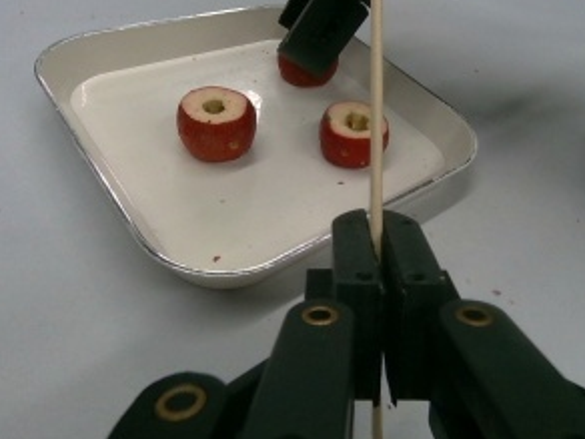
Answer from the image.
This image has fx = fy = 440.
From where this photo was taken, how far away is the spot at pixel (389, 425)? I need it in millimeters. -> approximately 119 mm
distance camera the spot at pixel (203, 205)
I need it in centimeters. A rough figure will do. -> approximately 16 cm
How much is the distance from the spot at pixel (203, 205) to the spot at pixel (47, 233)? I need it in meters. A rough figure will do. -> approximately 0.05 m
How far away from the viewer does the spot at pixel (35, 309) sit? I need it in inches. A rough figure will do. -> approximately 5 in
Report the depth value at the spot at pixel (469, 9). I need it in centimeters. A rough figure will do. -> approximately 34 cm
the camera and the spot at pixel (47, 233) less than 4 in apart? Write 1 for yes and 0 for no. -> 0
